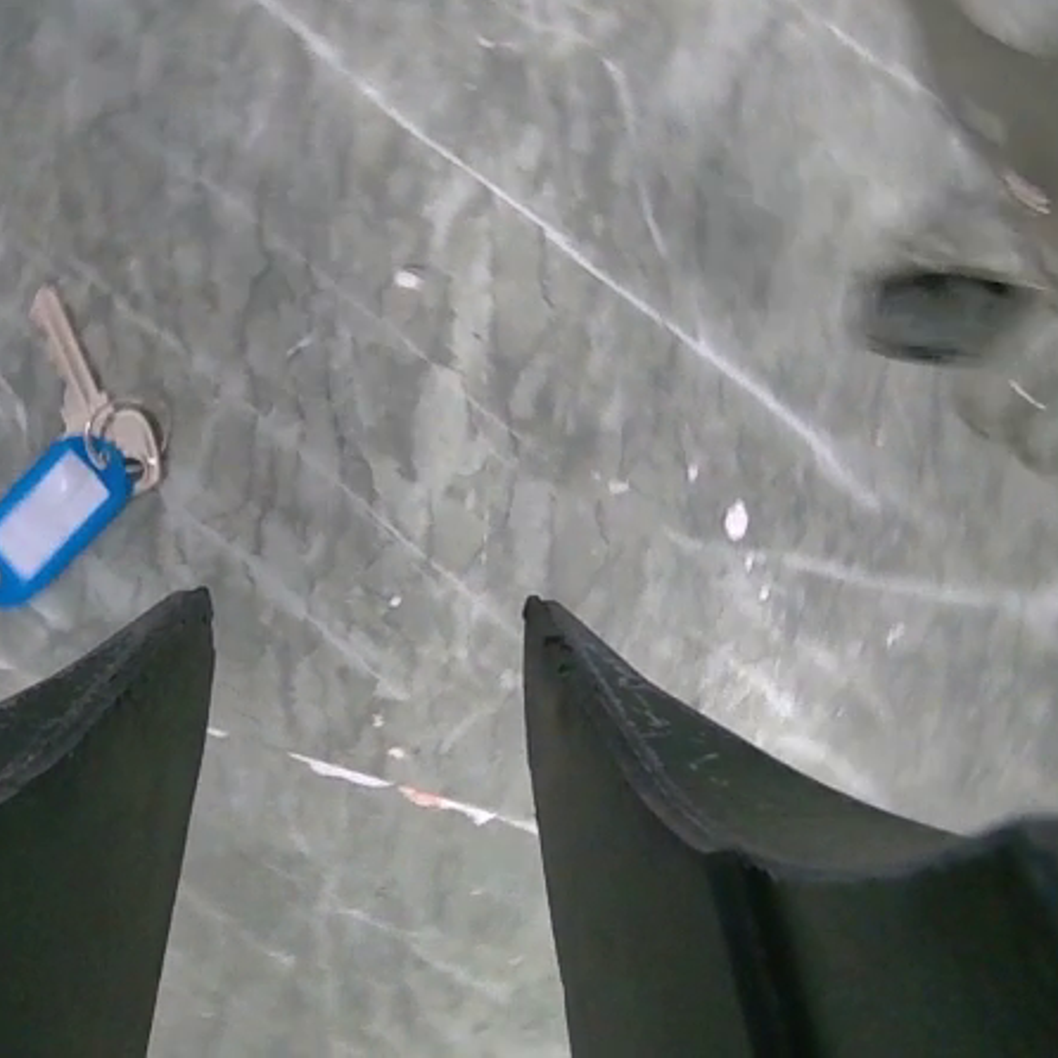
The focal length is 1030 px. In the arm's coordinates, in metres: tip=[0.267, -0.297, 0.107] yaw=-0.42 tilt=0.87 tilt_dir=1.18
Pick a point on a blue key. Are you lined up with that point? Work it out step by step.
Blue key: at (65, 501)
Spot straight below the gripper: (395, 563)
Gap right in the image ~ -0.077 m
Gap up in the image ~ 0.014 m
Image right, in the arm's axes = (cos(yaw), sin(yaw)) = (cos(-0.42), sin(-0.42)) = (0.913, -0.408)
Image up, in the arm's axes = (-sin(yaw), cos(yaw)) = (0.408, 0.913)
Move = gap right * image right + gap up * image up = -0.077 * (0.913, -0.408) + 0.014 * (0.408, 0.913) = (-0.065, 0.044) m
Target = tip + move = (0.267, -0.297) + (-0.065, 0.044) = (0.202, -0.253) m
Length of the move = sqrt((-0.065)**2 + 0.044**2) = 0.078 m
Lined up (within 0.02 m)? 0.078 >= 0.02, so no
